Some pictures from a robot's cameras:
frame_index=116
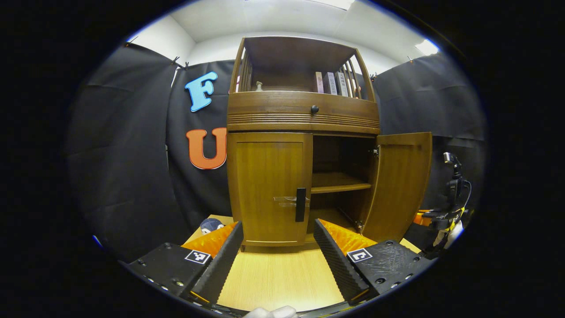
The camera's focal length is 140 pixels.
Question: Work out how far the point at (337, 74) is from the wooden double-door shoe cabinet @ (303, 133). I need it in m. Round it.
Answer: 0.53 m

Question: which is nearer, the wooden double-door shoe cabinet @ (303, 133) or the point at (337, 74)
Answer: the wooden double-door shoe cabinet @ (303, 133)

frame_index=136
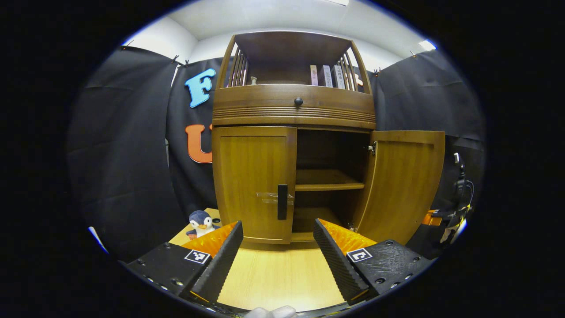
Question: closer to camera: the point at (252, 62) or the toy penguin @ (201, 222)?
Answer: the toy penguin @ (201, 222)

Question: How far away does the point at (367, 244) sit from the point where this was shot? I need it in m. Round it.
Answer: 0.08 m

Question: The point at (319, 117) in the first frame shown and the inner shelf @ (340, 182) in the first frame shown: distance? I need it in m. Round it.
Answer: 0.30 m

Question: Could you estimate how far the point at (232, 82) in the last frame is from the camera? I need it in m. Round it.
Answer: 0.50 m

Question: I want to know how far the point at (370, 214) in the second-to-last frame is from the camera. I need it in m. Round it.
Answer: 0.44 m

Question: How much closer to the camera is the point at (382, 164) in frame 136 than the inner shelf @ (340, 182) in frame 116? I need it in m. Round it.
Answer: 0.18 m

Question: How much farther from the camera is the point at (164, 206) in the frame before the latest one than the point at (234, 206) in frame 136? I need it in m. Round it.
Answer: 0.18 m

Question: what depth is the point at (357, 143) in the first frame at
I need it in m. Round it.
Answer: 0.58 m

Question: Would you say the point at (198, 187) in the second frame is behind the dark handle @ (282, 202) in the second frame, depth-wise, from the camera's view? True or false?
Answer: true

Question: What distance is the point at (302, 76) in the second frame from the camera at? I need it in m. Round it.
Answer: 0.70 m

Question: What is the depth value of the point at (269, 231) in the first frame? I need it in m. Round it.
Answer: 0.47 m

